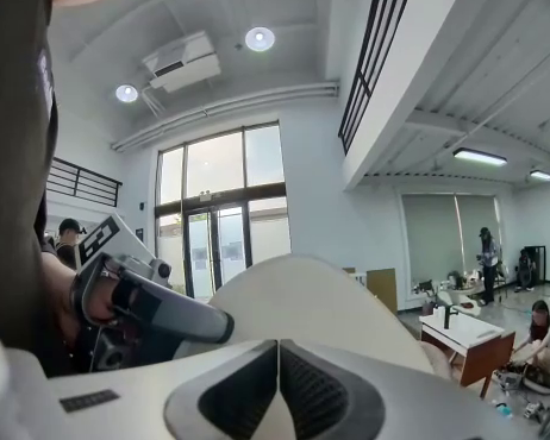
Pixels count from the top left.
point <342, 139> range from camera: 3.7m
point <260, 177> camera distance: 4.1m
farther one between point <136, 162> and point <405, 106>: point <136, 162>
point <345, 183> / point <260, 177> distance: 1.9m
point <291, 124> distance from viewpoint: 4.0m
depth reading for point <333, 95>: 3.8m
